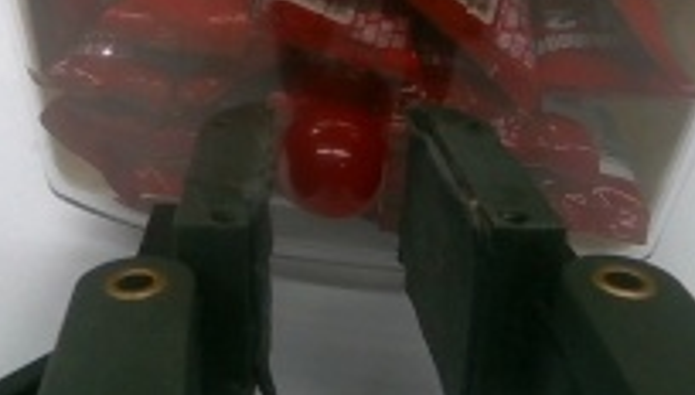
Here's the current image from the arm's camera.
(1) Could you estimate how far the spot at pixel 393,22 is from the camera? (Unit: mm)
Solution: About 109 mm from the camera.
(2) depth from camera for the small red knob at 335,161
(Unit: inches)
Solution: Close to 3.6 in.
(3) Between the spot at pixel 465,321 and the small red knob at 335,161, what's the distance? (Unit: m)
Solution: Just about 0.025 m.
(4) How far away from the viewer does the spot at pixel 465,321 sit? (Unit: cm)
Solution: Roughly 7.9 cm from the viewpoint.
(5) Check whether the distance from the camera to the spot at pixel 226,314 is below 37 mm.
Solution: no
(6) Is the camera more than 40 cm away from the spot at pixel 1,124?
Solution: no
